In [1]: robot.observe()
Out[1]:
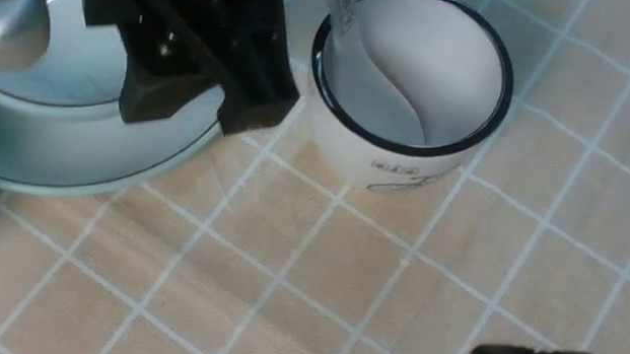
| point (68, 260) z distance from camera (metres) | 0.383 |
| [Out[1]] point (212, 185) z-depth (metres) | 0.409 |
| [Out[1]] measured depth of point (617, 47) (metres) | 0.477 |
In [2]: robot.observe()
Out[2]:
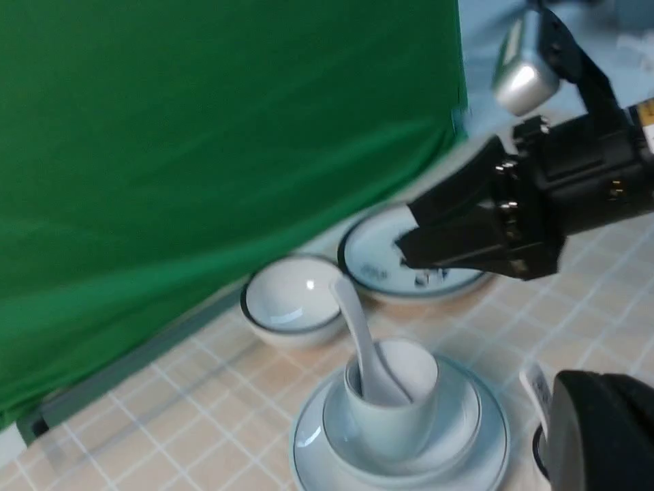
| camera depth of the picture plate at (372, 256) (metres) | 0.737 |
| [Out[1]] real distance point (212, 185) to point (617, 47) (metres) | 0.216 |
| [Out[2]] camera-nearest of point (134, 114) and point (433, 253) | point (433, 253) |
